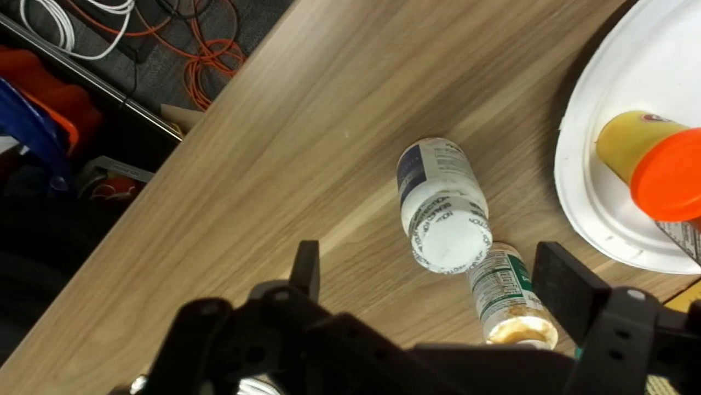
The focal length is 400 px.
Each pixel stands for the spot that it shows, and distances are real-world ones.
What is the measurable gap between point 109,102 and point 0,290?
2.329 feet

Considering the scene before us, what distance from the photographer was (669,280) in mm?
306

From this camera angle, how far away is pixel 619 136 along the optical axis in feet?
0.757

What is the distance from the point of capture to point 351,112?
251 millimetres

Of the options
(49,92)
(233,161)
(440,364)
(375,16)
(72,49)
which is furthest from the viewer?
(72,49)

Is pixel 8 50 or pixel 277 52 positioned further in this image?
pixel 8 50

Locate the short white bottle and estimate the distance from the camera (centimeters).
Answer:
(445, 186), 20.2 centimeters

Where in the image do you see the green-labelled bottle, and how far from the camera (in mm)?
(509,294), 249 mm

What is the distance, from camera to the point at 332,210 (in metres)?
0.289

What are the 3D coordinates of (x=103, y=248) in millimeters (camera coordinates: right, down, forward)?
(-198, 38, 320)

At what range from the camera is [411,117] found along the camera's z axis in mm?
251

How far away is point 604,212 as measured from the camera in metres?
0.264

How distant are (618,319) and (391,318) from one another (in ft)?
0.848

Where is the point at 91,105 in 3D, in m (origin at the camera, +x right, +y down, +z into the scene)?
(-0.792, -0.286, 1.222)

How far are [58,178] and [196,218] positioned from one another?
1076mm

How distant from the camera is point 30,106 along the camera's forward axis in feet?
3.406

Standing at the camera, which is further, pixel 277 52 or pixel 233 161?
pixel 233 161

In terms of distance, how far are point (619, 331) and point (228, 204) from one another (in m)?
0.251

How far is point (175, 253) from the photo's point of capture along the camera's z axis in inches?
12.51
